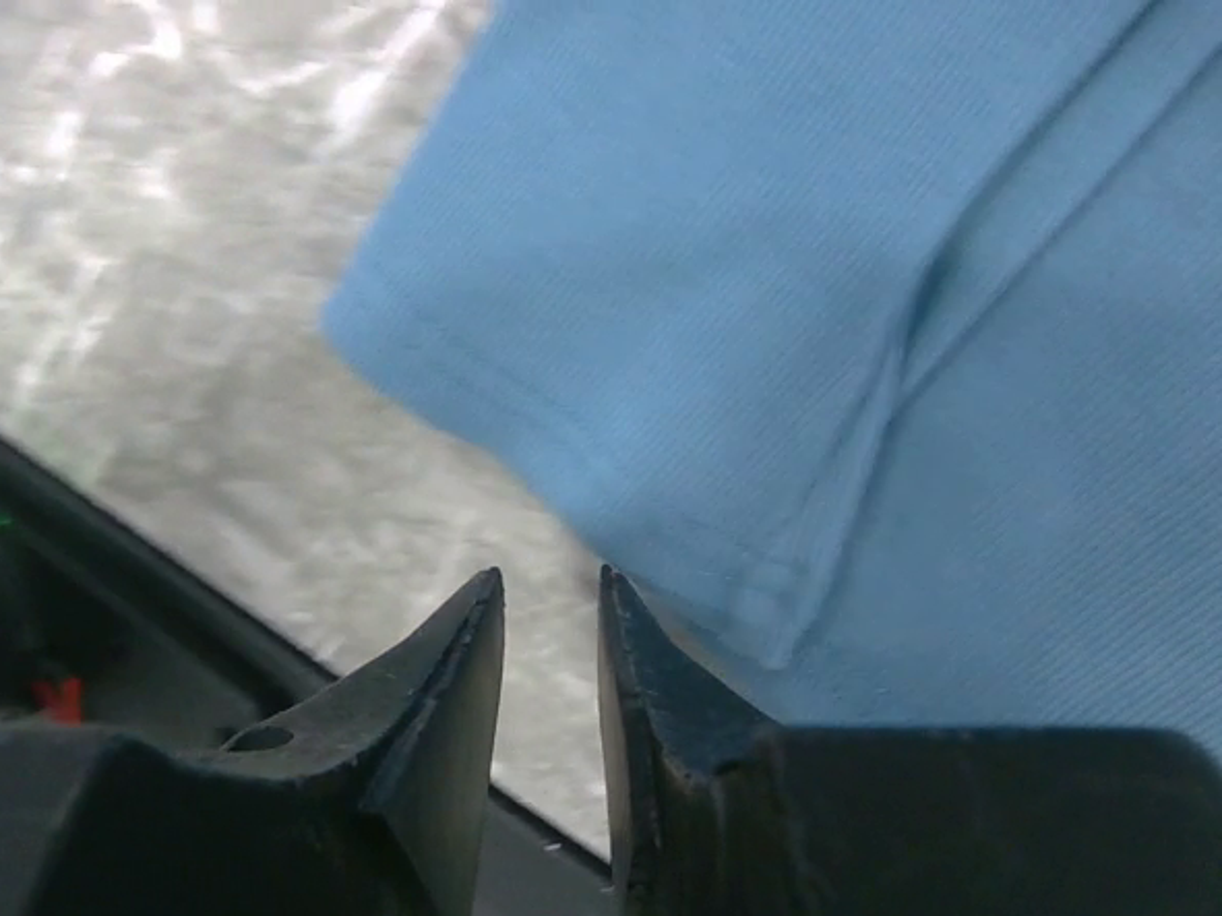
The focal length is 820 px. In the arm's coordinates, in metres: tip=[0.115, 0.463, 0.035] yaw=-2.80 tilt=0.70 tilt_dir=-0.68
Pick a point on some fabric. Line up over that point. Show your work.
Fabric: pixel (823, 298)
Going straight down, the gripper lands at: (589, 558)
Error right in the picture ≈ 0.042 m
Error up in the picture ≈ 0.053 m
Picture right, in the arm's axes = (cos(yaw), sin(yaw)) = (cos(-2.80), sin(-2.80)) = (-0.942, -0.335)
Picture up, in the arm's axes = (-sin(yaw), cos(yaw)) = (0.335, -0.942)
Move = error right × picture right + error up × picture up = 0.042 × (-0.942, -0.335) + 0.053 × (0.335, -0.942) = (-0.022, -0.064) m
Target = tip + move = (0.115, 0.463) + (-0.022, -0.064) = (0.093, 0.399) m
Distance to move = √((-0.022)² + (-0.064)²) = 0.068 m
Lined up before moving (within 0.02 m)? 0.068 ≥ 0.02, so no
